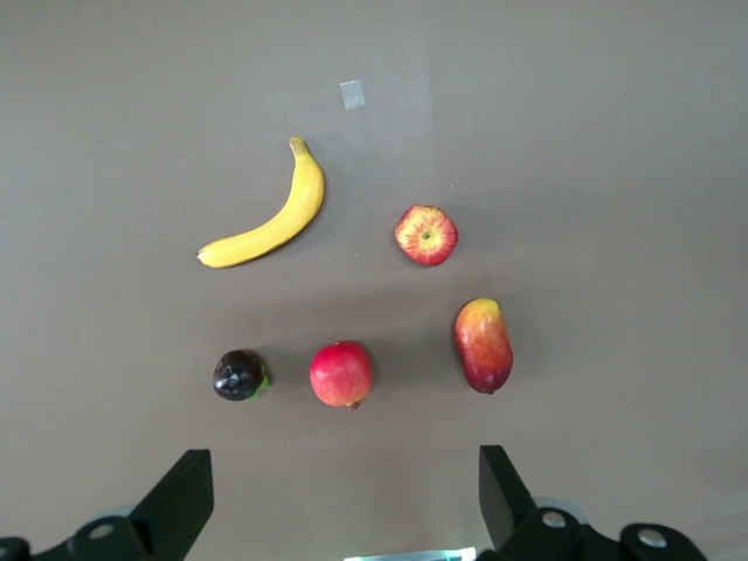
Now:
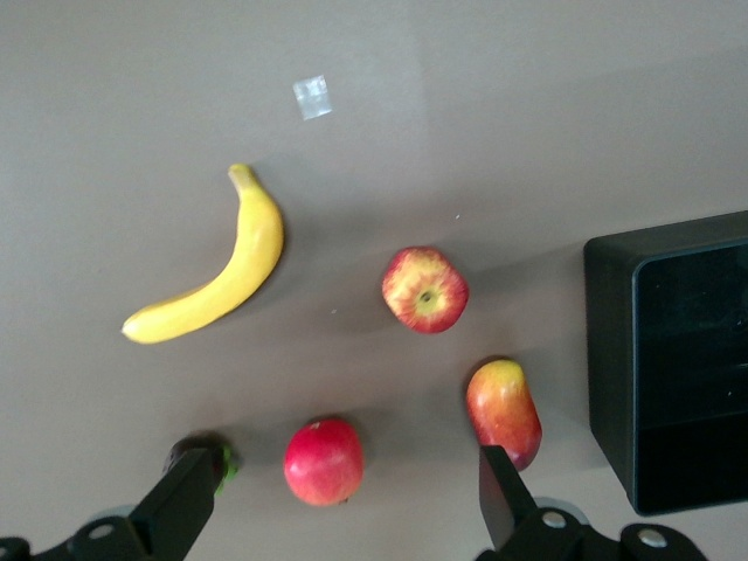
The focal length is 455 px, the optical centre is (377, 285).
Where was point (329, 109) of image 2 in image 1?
[363, 103]
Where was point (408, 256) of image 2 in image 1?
[415, 207]
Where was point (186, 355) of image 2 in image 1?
[241, 284]
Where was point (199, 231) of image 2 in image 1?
[262, 187]
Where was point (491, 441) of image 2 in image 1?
[472, 359]
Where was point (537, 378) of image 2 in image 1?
[510, 319]
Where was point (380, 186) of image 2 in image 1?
[397, 160]
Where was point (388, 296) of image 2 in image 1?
[399, 235]
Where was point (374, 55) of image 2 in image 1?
[398, 67]
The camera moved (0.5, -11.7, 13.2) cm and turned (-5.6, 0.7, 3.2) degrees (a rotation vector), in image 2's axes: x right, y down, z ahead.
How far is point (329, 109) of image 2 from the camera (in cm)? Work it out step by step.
In image 1: (363, 103)
Lens distortion: small
With the camera's turn undone = (363, 103) rotated by (5.6, -0.7, -3.2) degrees = (345, 50)
Parallax in y = 50 - 109 = -59 px
Pixels from centre = 50 - 285 = -235 px
Depth = (focal length * move down - pixels from centre * move ahead) / parallax = (455 * (-11.7) - (-235) * 13.2) / (-59) = (-5323.5 - (-3102)) / (-59) = -2221.5 / (-59) = 37.7 cm
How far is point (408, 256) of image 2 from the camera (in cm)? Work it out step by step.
In image 1: (415, 207)
Lens distortion: small
With the camera's turn undone = (415, 207) rotated by (5.6, -0.7, -3.2) degrees = (404, 158)
Parallax in y = 158 - 256 = -98 px
Pixels from centre = 158 - 285 = -127 px
Depth = (focal length * move down - pixels from centre * move ahead) / parallax = (455 * (-11.7) - (-127) * 13.2) / (-98) = (-5323.5 - (-1676.4)) / (-98) = -3647.1 / (-98) = 37.2 cm
